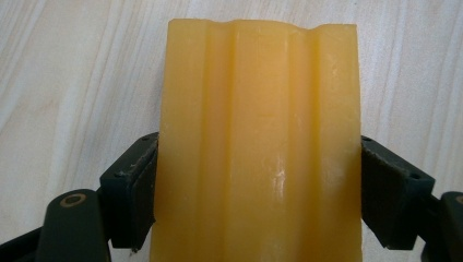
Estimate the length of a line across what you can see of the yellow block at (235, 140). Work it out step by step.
True size ≈ 6.6 cm
Endpoints: (159, 140), (359, 140)
Apparent size = 359 − 159 = 200 px
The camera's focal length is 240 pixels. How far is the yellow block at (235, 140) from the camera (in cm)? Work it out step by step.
Distance = focal length × true size / apparent size = 240 × 6.6 / 200 = 7.9 cm
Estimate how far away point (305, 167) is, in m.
0.076
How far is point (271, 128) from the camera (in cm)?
7.6
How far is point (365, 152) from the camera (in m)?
0.078
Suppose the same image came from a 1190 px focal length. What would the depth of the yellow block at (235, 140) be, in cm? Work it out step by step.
Distance = focal length × true size / apparent size = 1190 × 6.6 / 200 = 39.3 cm
